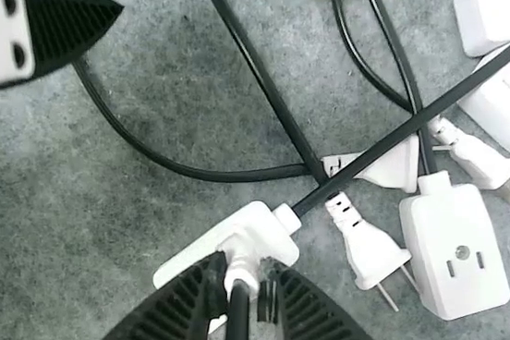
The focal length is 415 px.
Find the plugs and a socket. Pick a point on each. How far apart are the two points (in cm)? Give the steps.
Plugs: pixel (370, 249), depth ~ 16.9 cm
Socket: pixel (453, 243), depth ~ 16.5 cm
Gap in the image plane ~ 3.2 cm
Depth gap = 16.9 - 16.5 = 0.4 cm
Distance = sqrt(gap in the image plane**2 + depth gap**2) = sqrt(3.2**2 + 0.4**2) = 3.2 cm
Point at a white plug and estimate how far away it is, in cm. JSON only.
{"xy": [241, 268], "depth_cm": 12.1}
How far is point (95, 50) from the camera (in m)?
0.168
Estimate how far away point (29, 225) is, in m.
0.160
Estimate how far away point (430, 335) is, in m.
0.180
